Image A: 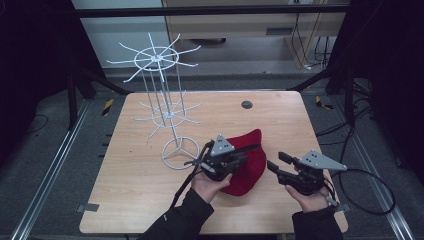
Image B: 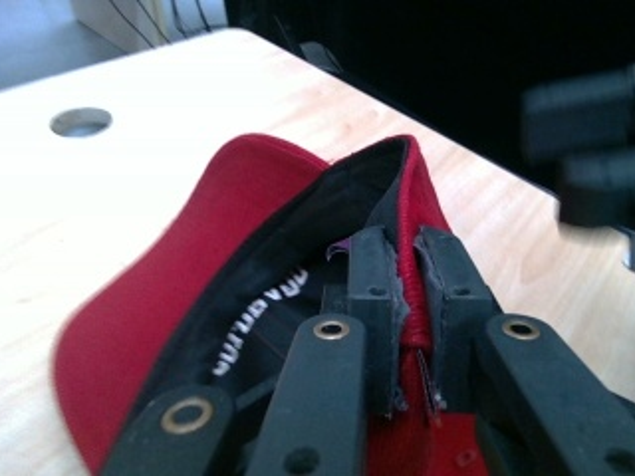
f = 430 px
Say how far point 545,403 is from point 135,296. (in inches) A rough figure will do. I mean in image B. 10 inches
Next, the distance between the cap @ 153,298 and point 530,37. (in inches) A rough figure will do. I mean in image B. 35 inches
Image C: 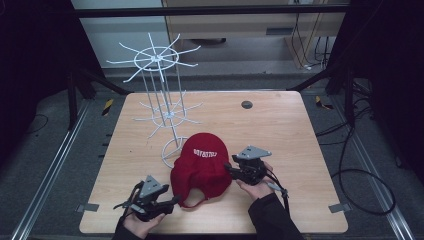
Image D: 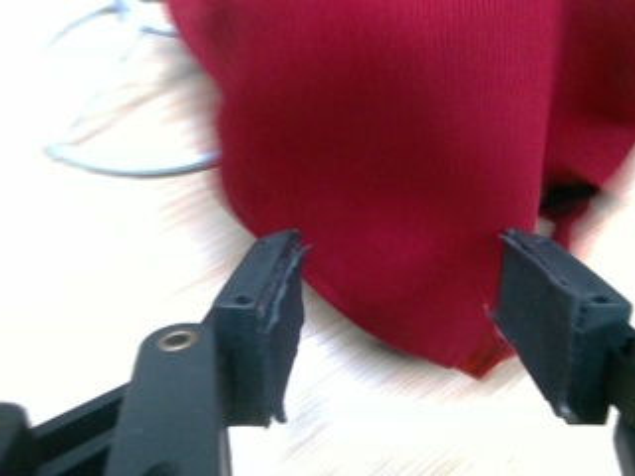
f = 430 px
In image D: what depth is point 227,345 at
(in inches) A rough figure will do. 3 inches
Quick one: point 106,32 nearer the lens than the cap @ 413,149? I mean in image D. no
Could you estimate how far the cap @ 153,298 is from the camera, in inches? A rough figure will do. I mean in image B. 10 inches
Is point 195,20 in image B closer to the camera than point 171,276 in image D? no
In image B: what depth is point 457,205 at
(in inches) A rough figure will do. 14 inches
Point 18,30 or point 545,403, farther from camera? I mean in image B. point 18,30
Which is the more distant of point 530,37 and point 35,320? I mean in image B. point 530,37
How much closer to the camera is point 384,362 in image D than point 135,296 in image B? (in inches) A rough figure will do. 4 inches
